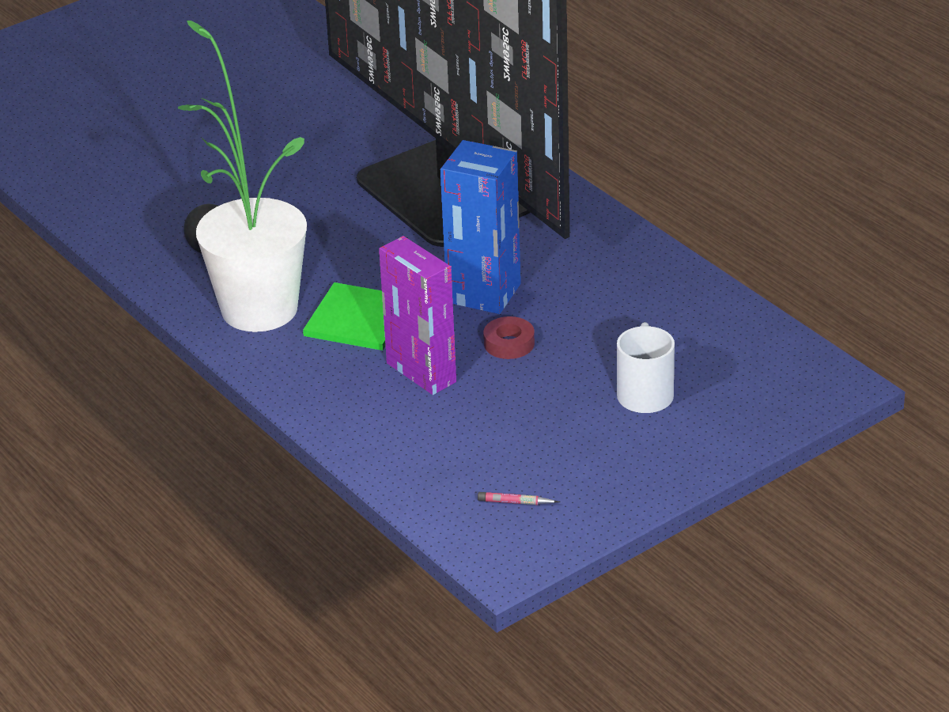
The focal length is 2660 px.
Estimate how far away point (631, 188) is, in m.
4.928
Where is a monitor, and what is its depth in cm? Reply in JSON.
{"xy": [463, 95], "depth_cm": 345.8}
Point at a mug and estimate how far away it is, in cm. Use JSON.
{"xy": [645, 369], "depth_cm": 317.8}
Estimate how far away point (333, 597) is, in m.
4.059
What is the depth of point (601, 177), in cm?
496.1
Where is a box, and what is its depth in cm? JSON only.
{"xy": [417, 314], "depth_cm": 320.5}
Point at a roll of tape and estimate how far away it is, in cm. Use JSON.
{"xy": [512, 345], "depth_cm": 330.5}
